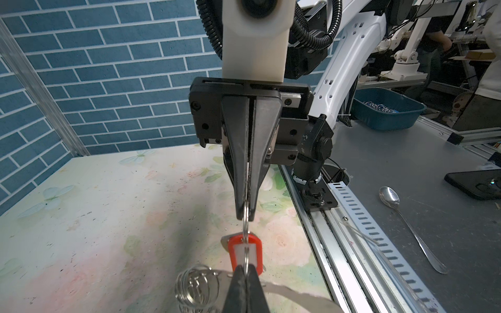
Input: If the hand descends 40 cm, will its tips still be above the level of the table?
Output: no
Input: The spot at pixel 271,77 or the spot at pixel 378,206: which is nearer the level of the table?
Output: Of the spot at pixel 271,77 and the spot at pixel 378,206, the spot at pixel 378,206 is lower.
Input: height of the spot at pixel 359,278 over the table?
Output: Measured up from the table, the spot at pixel 359,278 is at 0.0 cm.
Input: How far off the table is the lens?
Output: The lens's height over the table is 29.0 cm.
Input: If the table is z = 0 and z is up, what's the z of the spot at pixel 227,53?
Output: Measured up from the table, the spot at pixel 227,53 is at 27.9 cm.
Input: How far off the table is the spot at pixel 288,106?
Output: The spot at pixel 288,106 is 24.2 cm above the table.
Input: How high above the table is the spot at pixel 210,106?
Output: The spot at pixel 210,106 is 24.7 cm above the table.
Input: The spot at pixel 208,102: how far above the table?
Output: The spot at pixel 208,102 is 25.0 cm above the table.
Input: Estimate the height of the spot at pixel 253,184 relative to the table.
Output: The spot at pixel 253,184 is 21.8 cm above the table.
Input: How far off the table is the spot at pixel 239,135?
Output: The spot at pixel 239,135 is 23.9 cm above the table.
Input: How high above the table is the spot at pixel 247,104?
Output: The spot at pixel 247,104 is 25.1 cm above the table.
